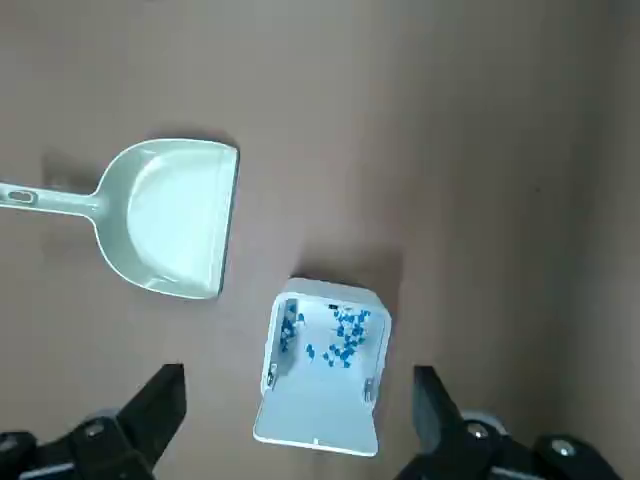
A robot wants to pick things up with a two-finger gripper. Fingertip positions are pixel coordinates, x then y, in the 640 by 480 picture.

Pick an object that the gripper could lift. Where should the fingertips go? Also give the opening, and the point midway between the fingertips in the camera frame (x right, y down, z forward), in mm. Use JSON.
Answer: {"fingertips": [[259, 333], [286, 334]], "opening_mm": 36, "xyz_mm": [-64, 116, 510]}

